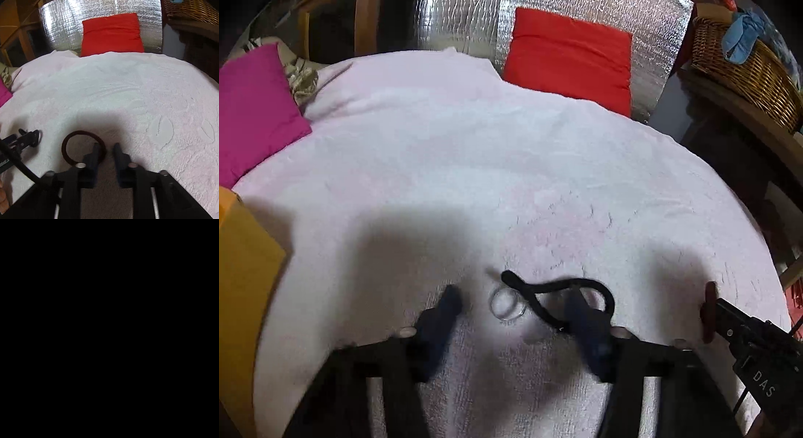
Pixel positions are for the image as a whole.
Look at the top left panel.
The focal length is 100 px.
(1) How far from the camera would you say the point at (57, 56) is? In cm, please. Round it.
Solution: It's 45 cm away.
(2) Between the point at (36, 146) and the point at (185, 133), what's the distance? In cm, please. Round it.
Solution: That's roughly 25 cm.
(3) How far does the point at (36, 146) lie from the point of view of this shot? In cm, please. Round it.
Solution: The camera is 13 cm from the point at (36, 146).
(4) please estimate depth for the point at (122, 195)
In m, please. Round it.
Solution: Maybe 0.08 m.
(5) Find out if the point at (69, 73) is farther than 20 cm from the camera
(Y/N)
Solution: Y.
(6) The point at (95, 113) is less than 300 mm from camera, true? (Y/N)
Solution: Y.
